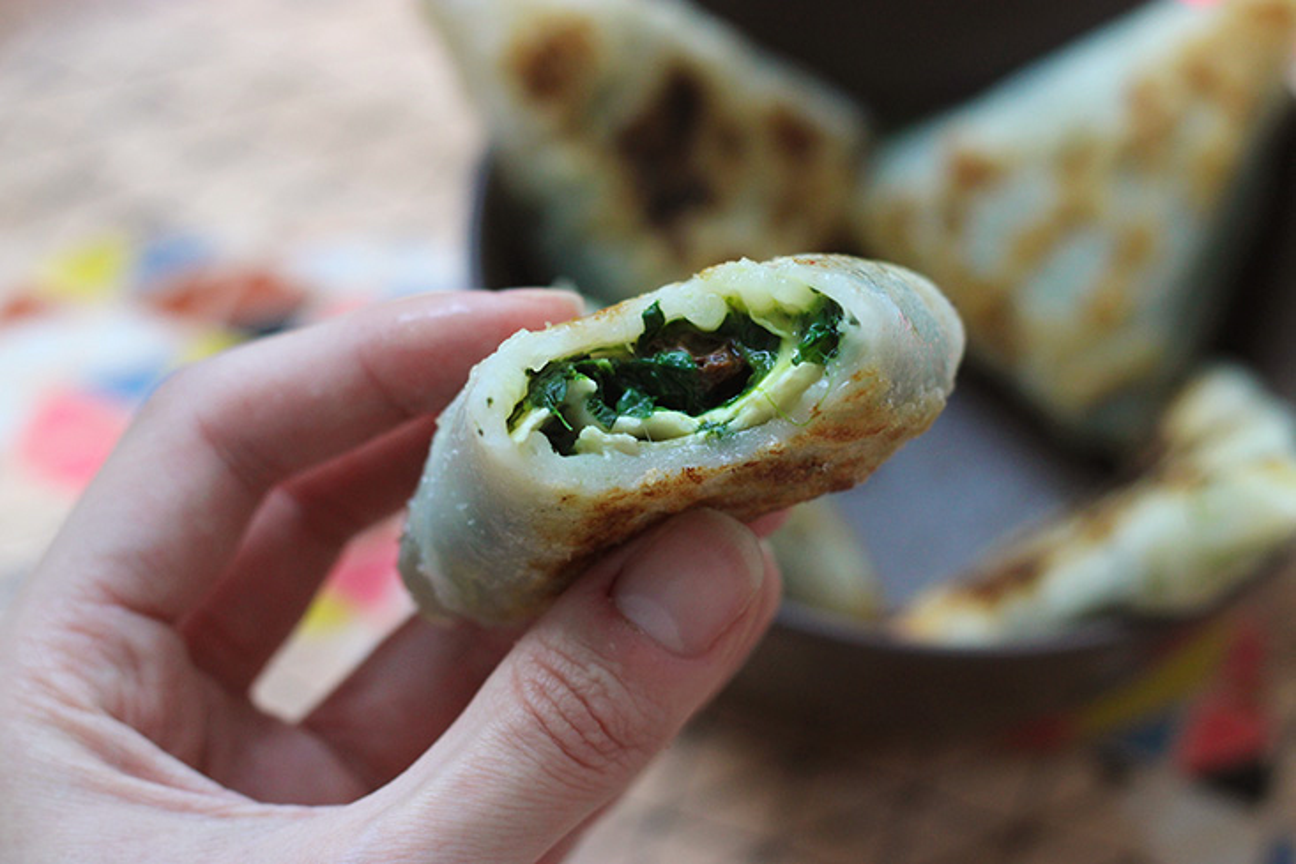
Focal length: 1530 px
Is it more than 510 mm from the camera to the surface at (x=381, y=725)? No.
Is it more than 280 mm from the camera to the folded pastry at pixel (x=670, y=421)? No.
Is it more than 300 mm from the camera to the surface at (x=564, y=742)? No.
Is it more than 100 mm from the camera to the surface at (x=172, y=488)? Yes.
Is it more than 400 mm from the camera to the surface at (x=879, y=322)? No.
